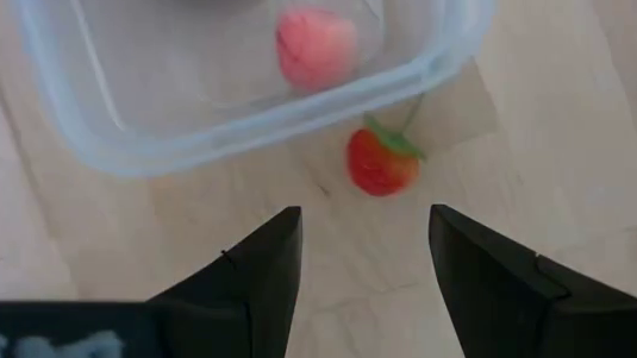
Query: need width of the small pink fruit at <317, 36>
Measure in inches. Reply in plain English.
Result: The width across the small pink fruit at <317, 36> works out to 1.0 in.
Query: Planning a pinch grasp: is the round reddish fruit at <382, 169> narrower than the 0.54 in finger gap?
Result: no
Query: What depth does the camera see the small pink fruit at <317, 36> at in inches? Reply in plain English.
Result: The small pink fruit at <317, 36> has a depth from the camera of 4.7 in.
